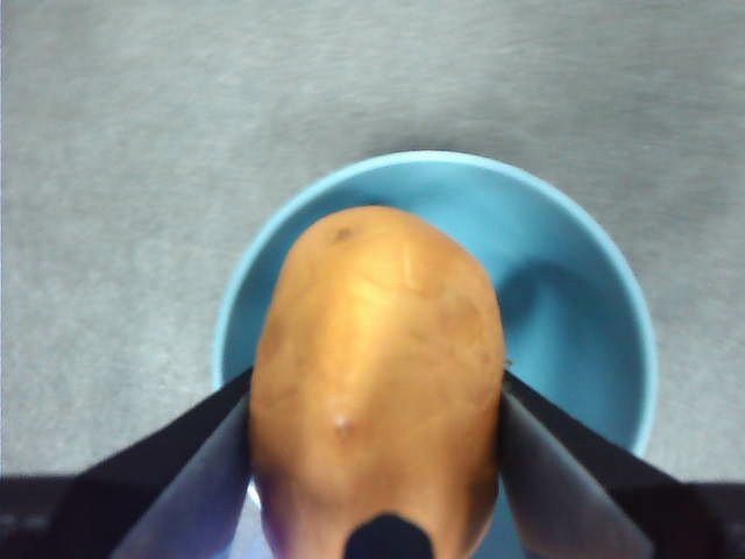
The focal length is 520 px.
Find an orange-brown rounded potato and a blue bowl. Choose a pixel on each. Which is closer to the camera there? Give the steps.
Orange-brown rounded potato: at (376, 384), depth ~ 8.3 cm
Blue bowl: at (575, 315), depth ~ 16.8 cm
Compare the depths: 8.3 < 16.8
Closer to the camera: orange-brown rounded potato
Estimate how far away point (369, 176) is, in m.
0.15
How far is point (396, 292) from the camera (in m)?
0.09
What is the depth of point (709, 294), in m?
0.20
